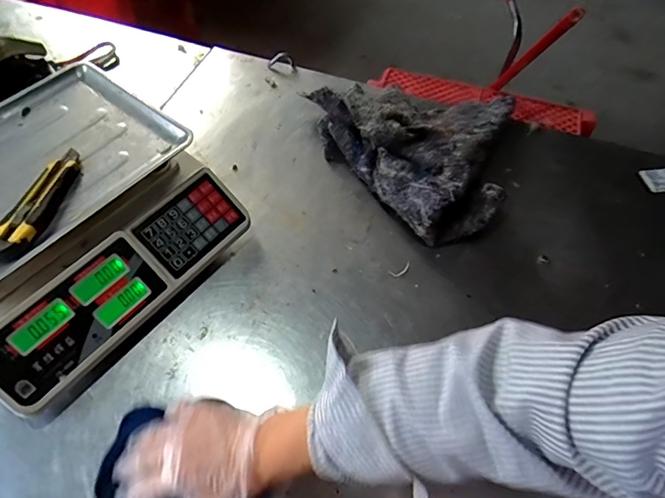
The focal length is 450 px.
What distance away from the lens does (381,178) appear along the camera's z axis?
0.618 metres

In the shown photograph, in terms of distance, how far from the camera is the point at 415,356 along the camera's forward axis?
357 millimetres

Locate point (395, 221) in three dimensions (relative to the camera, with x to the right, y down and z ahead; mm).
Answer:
(87, -38, 634)

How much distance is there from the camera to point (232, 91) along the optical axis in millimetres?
752

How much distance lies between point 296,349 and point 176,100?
495mm

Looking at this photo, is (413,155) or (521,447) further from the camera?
(413,155)

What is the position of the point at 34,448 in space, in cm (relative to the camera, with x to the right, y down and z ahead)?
(-30.6, 20.4, 46.4)

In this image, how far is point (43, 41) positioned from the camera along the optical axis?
2.721ft

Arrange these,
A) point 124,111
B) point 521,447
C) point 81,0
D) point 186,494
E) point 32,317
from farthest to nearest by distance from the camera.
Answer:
point 81,0 > point 124,111 > point 32,317 > point 186,494 > point 521,447

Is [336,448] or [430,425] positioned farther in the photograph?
[336,448]

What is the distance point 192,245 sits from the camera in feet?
1.799

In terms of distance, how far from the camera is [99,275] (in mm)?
494

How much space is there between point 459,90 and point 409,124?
24.26 inches

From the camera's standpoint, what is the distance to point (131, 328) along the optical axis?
511 mm

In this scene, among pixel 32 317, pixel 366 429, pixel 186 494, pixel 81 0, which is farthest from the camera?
pixel 81 0

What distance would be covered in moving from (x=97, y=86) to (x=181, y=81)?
0.210m

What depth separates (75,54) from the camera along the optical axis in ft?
2.698

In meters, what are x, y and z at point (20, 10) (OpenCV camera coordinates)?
(-0.612, -0.468, 0.871)

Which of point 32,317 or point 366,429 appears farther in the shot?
point 32,317

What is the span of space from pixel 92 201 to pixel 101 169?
49mm

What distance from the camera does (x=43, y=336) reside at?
46.8cm

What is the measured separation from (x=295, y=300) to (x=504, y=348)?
0.287 m

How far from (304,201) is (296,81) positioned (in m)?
0.258
